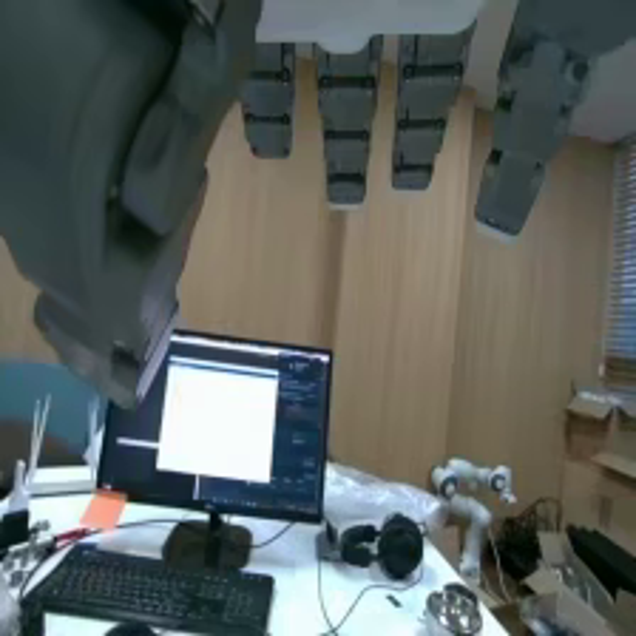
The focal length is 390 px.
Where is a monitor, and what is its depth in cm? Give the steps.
Location: (225, 424)
Endpoints: (105, 419), (325, 448)
Span in pixels = √((325 - 105)² + (448 - 419)²) = 222 px
Actual span ≈ 54.5 cm
Distance from the camera = focal length · actual span / span in pixels = 390 · 54.5 / 222 = 95.7 cm
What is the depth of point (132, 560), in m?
0.838
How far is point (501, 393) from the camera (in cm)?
311.8
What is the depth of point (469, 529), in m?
2.581
